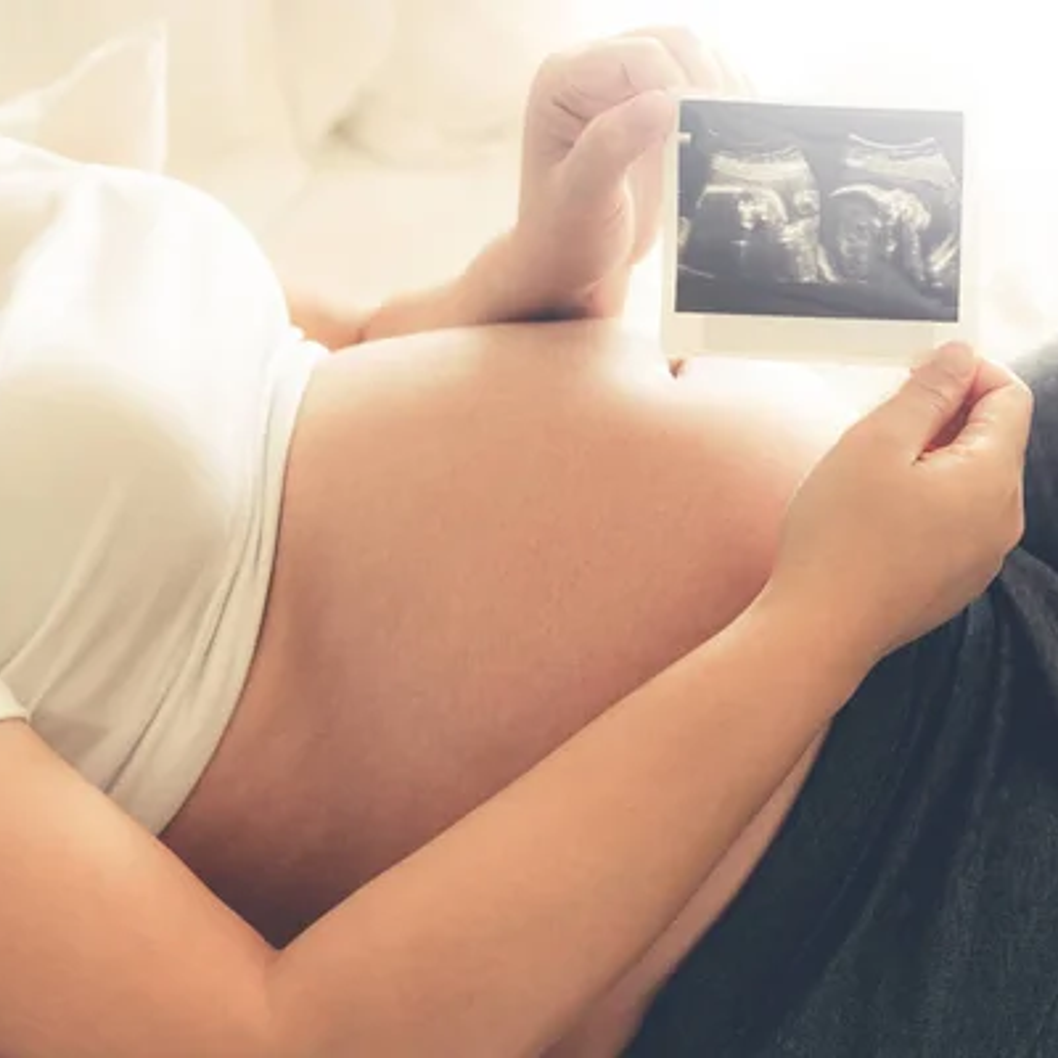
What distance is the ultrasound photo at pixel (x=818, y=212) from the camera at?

784 mm

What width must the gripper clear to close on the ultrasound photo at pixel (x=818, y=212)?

98 mm

